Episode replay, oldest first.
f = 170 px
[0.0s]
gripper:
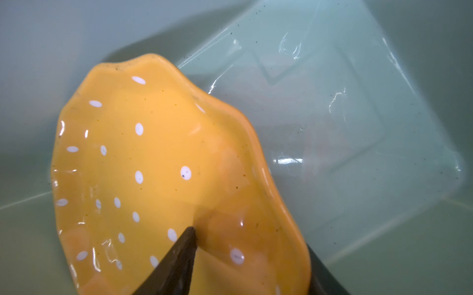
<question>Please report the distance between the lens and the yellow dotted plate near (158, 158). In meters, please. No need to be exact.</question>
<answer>0.10 meters</answer>
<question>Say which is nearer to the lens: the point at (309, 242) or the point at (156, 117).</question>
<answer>the point at (156, 117)</answer>
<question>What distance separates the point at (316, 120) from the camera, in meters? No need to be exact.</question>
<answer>0.14 meters</answer>
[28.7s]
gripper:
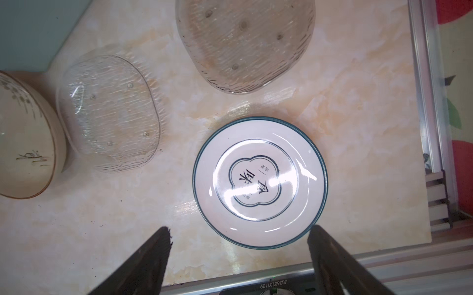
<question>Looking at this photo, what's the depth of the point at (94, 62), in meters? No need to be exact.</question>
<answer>0.23 meters</answer>
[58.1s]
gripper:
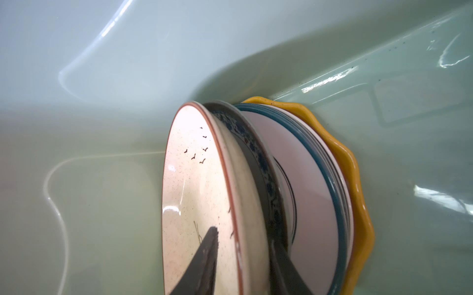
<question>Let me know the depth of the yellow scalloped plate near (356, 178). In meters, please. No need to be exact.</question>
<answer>0.12 meters</answer>
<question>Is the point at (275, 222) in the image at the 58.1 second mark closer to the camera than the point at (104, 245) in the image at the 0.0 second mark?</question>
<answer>yes</answer>
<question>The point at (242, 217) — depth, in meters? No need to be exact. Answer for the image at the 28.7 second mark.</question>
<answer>0.25 meters</answer>
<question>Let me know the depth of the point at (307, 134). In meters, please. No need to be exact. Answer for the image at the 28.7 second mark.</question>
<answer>0.22 meters</answer>
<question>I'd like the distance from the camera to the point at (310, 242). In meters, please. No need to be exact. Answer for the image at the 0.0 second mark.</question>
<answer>0.14 meters</answer>
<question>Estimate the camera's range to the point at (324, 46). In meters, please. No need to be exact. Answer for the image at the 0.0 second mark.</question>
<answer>0.13 meters</answer>
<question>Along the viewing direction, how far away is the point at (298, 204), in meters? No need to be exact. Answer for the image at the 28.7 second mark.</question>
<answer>0.23 meters</answer>
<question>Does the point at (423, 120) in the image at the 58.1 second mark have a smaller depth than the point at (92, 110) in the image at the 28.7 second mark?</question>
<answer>yes</answer>
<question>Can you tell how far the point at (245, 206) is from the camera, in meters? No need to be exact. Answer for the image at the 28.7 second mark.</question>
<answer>0.25 meters</answer>
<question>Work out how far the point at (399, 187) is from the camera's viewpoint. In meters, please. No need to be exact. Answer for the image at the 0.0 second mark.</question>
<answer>0.13 meters</answer>
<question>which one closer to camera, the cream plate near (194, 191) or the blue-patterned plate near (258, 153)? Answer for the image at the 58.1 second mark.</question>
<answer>the blue-patterned plate</answer>
